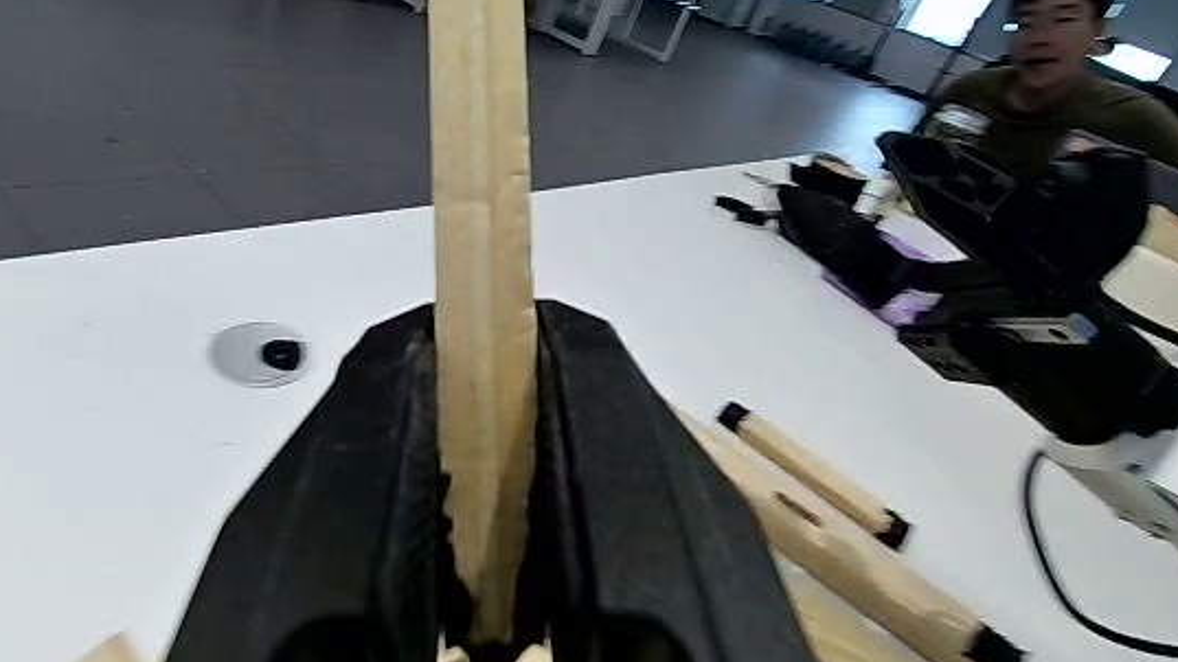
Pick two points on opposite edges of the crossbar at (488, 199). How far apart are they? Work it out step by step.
True size ≈ 1.1 cm
Edge pixels: (433, 201), (530, 198)
Apparent size = √((530 − 433)² + (201 − 198)²) = 97 px
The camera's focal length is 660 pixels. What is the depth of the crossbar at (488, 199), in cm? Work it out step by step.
Depth = focal length × true size ÷ apparent size = 660 × 1.1 ÷ 97 = 7.5 cm
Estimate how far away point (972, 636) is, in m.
0.354
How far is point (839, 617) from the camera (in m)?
0.361
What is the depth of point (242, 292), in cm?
44.5
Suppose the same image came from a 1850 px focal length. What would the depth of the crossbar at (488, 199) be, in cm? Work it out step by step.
Depth = focal length × true size ÷ apparent size = 1850 × 1.1 ÷ 97 = 21.0 cm
